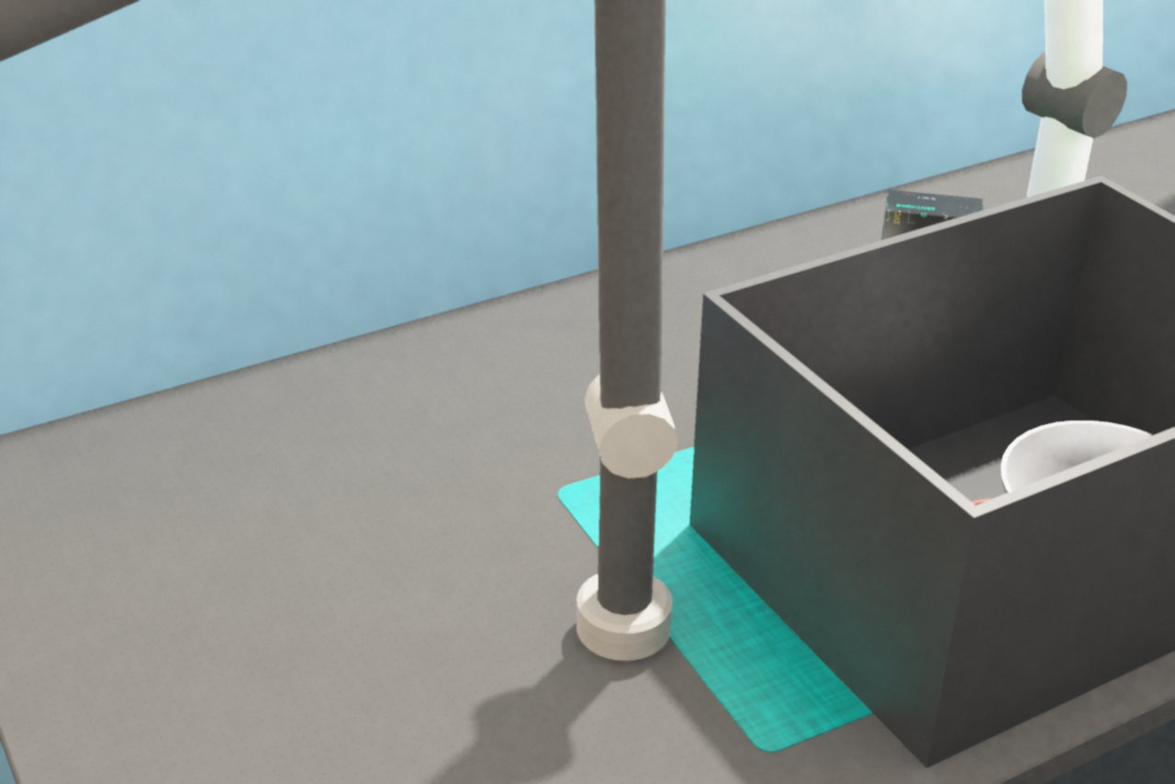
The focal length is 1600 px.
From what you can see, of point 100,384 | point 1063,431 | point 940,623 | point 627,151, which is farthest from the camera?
point 100,384

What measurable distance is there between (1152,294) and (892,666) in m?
0.436

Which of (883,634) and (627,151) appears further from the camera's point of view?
(883,634)

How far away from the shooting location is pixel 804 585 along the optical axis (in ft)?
3.846

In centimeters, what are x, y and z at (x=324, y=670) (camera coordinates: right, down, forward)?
(-19.2, 20.3, 116.9)

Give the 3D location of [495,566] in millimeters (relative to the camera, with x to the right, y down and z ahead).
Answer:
(-73, 138, 1266)

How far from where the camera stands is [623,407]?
1.063 meters

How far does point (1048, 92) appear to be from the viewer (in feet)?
5.147

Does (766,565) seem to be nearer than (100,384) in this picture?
Yes

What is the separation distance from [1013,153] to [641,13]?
1087 millimetres

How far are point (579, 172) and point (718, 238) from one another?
8.04 inches

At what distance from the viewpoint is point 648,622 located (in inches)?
45.77

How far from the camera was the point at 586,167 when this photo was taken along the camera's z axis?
1.579m

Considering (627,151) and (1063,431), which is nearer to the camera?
(627,151)

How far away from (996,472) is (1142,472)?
325mm

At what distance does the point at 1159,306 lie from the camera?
1322mm

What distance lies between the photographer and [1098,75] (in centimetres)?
154.2

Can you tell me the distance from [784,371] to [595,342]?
44.2 centimetres

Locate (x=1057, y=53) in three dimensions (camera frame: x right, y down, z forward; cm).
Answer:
(44.9, -32.3, 153.2)

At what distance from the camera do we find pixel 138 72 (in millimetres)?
1301

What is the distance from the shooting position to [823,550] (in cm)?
113.5

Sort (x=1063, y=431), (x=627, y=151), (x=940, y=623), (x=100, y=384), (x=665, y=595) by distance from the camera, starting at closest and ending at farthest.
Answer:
(x=627, y=151) < (x=940, y=623) < (x=665, y=595) < (x=1063, y=431) < (x=100, y=384)

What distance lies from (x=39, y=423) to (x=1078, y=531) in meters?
0.889
